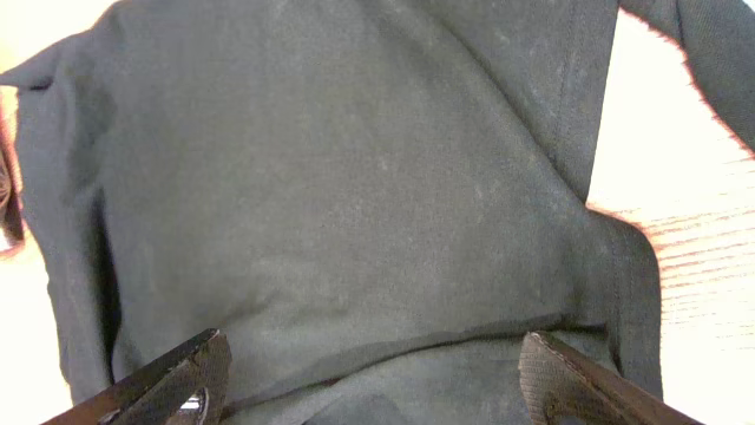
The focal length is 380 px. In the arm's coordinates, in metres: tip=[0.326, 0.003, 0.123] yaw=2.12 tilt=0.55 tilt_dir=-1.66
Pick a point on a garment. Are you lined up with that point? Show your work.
Garment: pixel (308, 161)
Where the gripper would land: (481, 251)
Gap right in the image ≈ -0.120 m
Gap up in the image ≈ 0.050 m
Image right, in the arm's axes = (cos(yaw), sin(yaw)) = (cos(2.12), sin(2.12)) = (-0.522, 0.853)
Image up, in the arm's axes = (-sin(yaw), cos(yaw)) = (-0.853, -0.522)
Move = gap right × image right + gap up × image up = -0.120 × (-0.522, 0.853) + 0.050 × (-0.853, -0.522) = (0.020, -0.128) m
Target = tip + move = (0.326, 0.003) + (0.020, -0.128) = (0.346, -0.125) m
Length of the move = √(0.020² + (-0.128)²) = 0.130 m
Lined up (within 0.02 m)? 0.130 ≥ 0.02, so no
